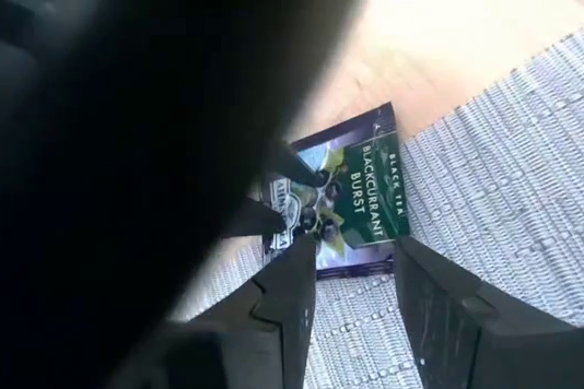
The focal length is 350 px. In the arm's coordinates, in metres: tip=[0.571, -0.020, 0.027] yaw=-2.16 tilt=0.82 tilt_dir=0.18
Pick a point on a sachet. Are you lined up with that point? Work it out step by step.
Sachet: pixel (342, 202)
Going straight down, the gripper lands at: (400, 257)
Error right in the picture ≈ -0.024 m
Error up in the picture ≈ 0.024 m
Picture right, in the arm's axes = (cos(yaw), sin(yaw)) = (cos(-2.16), sin(-2.16)) = (-0.556, -0.831)
Picture up, in the arm's axes = (-sin(yaw), cos(yaw)) = (0.831, -0.556)
Move = error right × picture right + error up × picture up = -0.024 × (-0.556, -0.831) + 0.024 × (0.831, -0.556) = (0.033, 0.007) m
New position = tip + move = (0.571, -0.020) + (0.033, 0.007) = (0.604, -0.013) m
Length of the move = √(0.033² + 0.007²) = 0.034 m
Lined up (within 0.02 m)? 0.034 ≥ 0.02, so no
